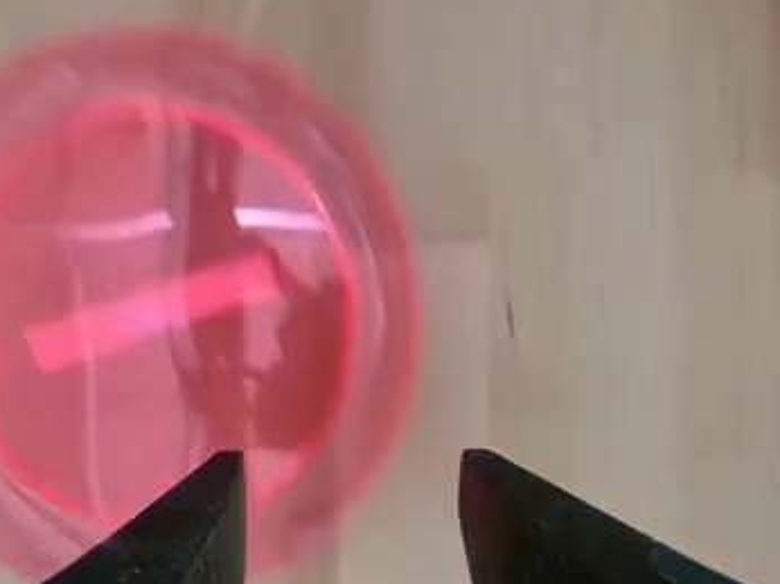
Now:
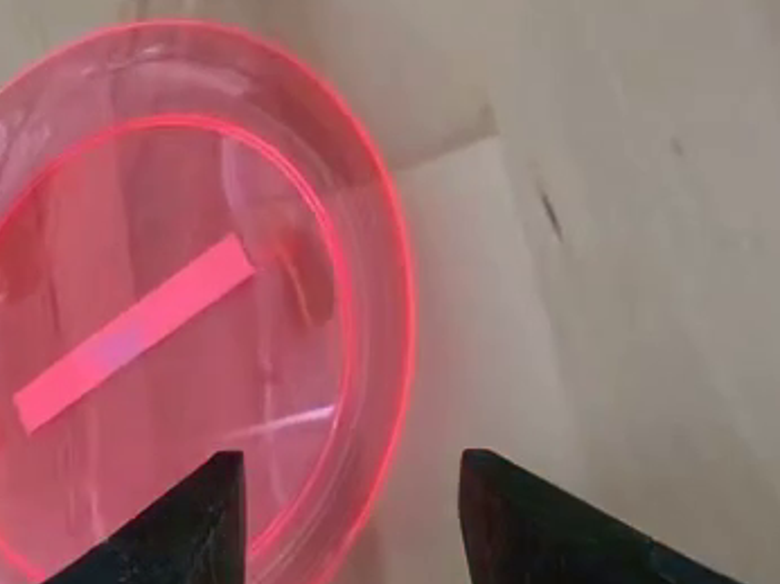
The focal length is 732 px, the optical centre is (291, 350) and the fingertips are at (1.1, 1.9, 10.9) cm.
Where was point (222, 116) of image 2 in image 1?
[269, 146]
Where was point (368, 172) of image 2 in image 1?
[394, 241]
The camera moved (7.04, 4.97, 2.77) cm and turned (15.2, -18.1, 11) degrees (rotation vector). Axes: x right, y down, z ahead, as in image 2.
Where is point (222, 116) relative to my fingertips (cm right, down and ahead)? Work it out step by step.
Same point in image 1: (269, 146)
Lens distortion: small
Without the rotation = (269, 146) rotated by (-15.2, 18.1, -11) degrees = (482, 328)
Parallax in x = 482 - 222 = 260 px
Pixels from centre = 482 - 291 = 191 px
Depth = (focal length · move right - pixels from centre · move ahead) / parallax = (732 · 7.04 - 191 · 2.77) / 260 = (5153.28 - 529.07) / 260 = 4624.21 / 260 = 17.8 cm
Right of the camera = (x - centre x) · depth / focal length = (222 - 291) · 17.8 / 732 = -1.7 cm
Down from the camera = (y - centre y) · depth / focal length = (116 - 350) · 17.8 / 732 = -5.7 cm
From the fingertips = (right, down, depth) - fingertips = (-1.7, -5.7, 17.8) - (1.1, 1.9, 10.9) = (-2.8, -7.6, 6.9) cm
Would closing now pinch that exact spot? no
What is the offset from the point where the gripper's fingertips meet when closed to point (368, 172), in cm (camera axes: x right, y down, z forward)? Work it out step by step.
Same point in image 1: (394, 241)
Lens distortion: small
Without the rotation = (394, 241) rotated by (-15.2, 18.1, -11) degrees = (641, 393)
Parallax in x = 641 - 368 = 273 px
Pixels from centre = 641 - 291 = 350 px
Depth = (focal length · move right - pixels from centre · move ahead) / parallax = (732 · 7.04 - 350 · 2.77) / 273 = (5153.28 - 969.5) / 273 = 4183.78 / 273 = 15.3 cm
Right of the camera = (x - centre x) · depth / focal length = (368 - 291) · 15.3 / 732 = 1.6 cm
Down from the camera = (y - centre y) · depth / focal length = (172 - 350) · 15.3 / 732 = -3.7 cm
From the fingertips = (right, down, depth) - fingertips = (1.6, -3.7, 15.3) - (1.1, 1.9, 10.9) = (0.5, -5.6, 4.4) cm
Would closing now pinch that exact spot? no
